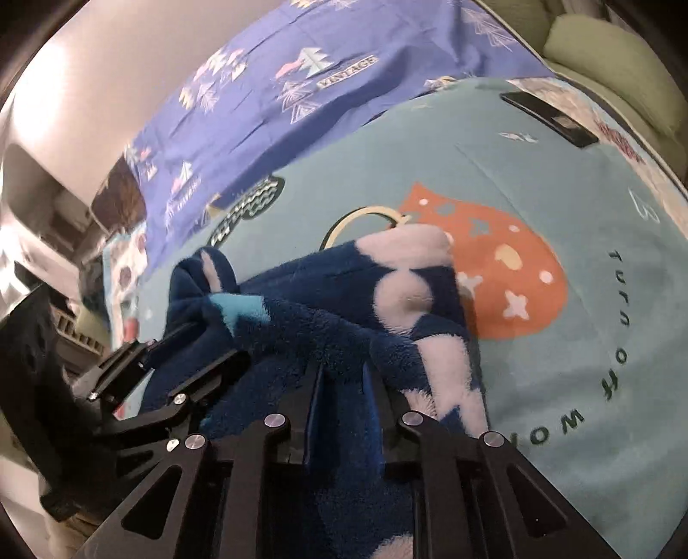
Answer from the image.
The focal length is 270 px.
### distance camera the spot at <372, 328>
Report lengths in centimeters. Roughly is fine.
Looks like 12 cm.

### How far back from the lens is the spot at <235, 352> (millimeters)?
The spot at <235, 352> sits about 134 mm away.

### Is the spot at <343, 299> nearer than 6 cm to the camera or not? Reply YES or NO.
NO.

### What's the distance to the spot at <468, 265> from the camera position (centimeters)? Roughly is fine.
14 cm from the camera.

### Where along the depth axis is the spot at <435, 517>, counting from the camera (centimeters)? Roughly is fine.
That's 4 cm.

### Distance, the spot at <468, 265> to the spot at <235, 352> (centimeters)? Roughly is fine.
14 cm

